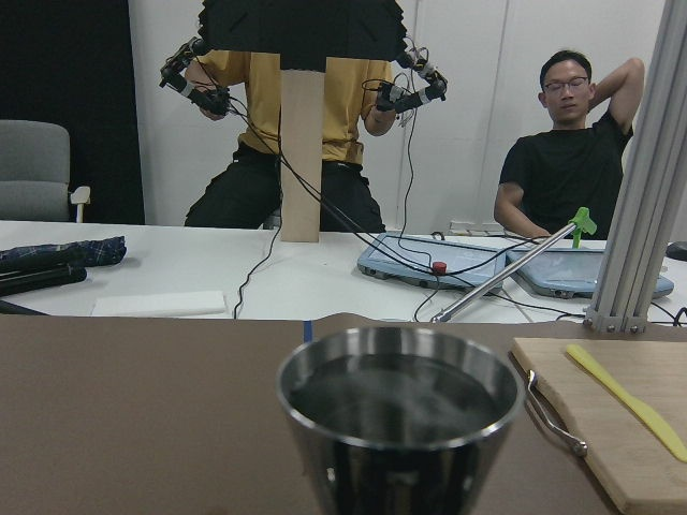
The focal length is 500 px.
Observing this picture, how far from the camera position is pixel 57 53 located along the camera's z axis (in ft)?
6.550

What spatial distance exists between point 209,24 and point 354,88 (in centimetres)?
60.4

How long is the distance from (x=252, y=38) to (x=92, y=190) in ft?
4.836

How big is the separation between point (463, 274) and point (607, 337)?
1.291 ft

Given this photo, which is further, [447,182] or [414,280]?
[447,182]

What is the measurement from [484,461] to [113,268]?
93.9cm

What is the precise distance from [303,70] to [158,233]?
51.7 cm

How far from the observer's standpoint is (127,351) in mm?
533

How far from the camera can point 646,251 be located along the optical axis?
595mm

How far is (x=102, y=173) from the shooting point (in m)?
2.183

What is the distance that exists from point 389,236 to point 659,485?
86.8cm

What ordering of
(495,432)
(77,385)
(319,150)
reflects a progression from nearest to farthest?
(495,432) < (77,385) < (319,150)

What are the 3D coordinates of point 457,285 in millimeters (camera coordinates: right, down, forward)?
(219, 50, 961)

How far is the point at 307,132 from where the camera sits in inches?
44.57

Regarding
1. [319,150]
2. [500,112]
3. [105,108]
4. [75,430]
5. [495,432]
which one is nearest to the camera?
[495,432]

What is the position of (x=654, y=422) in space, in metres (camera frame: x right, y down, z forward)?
(0.275, 0.144, 0.441)

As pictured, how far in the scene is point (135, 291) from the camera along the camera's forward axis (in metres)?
0.905

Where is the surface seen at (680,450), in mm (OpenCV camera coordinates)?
(278, 157, 410)

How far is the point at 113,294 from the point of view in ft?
2.918

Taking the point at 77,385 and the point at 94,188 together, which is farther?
the point at 94,188

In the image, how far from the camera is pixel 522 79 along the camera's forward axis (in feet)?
7.874

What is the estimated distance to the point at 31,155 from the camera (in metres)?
2.031

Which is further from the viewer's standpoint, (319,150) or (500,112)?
(500,112)
